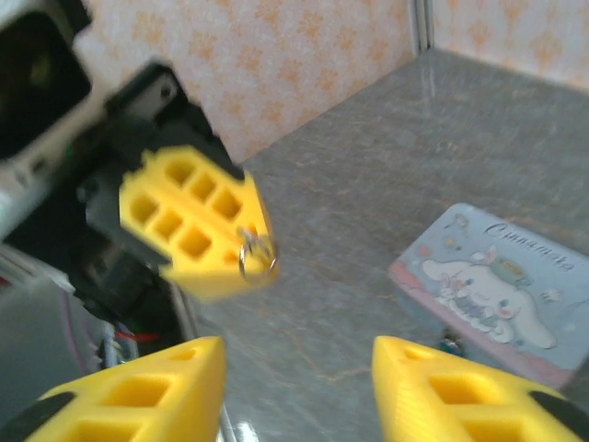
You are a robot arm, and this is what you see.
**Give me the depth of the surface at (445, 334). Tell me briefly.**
Roughly 13.9in.

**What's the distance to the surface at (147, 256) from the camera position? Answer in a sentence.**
The depth is 5.1in.

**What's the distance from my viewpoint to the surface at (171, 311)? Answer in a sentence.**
It's roughly 21.0in from the lens.

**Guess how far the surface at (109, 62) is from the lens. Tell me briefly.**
Somewhere near 23.8in.

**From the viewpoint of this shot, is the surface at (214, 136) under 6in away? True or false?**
False.

